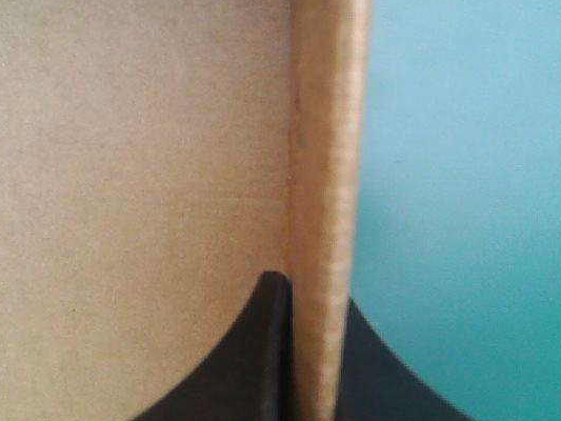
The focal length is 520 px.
From the lens, the point at (392, 164) is about 17.9 centimetres away.
Along the camera's viewing axis, the point at (122, 315) is 17.8 centimetres out.
In this photo, of the point at (84, 339) and the point at (320, 333), the more distant one is the point at (84, 339).
From where the picture was taken, the point at (215, 183) is about 16.8 centimetres away.
The point at (267, 257) is at a depth of 17.4 centimetres.
The point at (532, 267) appears at a camera distance of 19.0 centimetres.
